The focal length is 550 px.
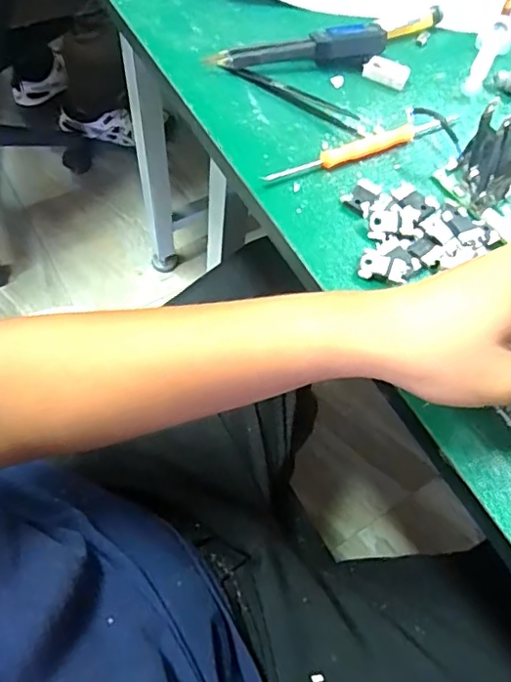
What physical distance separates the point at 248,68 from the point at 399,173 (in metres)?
0.142

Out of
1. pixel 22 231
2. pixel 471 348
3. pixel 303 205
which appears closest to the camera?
pixel 471 348

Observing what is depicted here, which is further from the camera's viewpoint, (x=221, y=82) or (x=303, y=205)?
(x=221, y=82)

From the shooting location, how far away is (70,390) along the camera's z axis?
299 mm

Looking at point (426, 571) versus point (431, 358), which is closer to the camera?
point (431, 358)

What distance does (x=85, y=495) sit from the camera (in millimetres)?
446

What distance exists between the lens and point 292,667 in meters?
0.415

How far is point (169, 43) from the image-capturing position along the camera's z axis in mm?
433

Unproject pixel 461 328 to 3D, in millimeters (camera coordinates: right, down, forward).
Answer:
(91, -6, 241)

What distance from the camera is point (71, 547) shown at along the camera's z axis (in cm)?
35.7

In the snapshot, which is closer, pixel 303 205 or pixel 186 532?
pixel 303 205

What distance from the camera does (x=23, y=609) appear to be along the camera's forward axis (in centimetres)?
30.0

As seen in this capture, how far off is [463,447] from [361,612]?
8.87 inches

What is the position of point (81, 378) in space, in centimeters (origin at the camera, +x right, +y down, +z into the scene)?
(-9.1, 1.9, 29.6)

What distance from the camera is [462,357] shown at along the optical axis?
240 mm

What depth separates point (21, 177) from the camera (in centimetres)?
127.9

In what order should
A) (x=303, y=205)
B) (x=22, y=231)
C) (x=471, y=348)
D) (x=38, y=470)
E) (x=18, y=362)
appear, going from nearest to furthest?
1. (x=471, y=348)
2. (x=18, y=362)
3. (x=303, y=205)
4. (x=38, y=470)
5. (x=22, y=231)

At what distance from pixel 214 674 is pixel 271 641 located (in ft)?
0.212

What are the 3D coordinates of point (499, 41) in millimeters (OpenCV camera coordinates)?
(214, -262, 461)

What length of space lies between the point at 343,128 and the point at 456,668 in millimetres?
427

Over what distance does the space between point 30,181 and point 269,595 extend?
1158 millimetres

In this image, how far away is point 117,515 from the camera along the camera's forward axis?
0.434 m

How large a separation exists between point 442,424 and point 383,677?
23.3cm
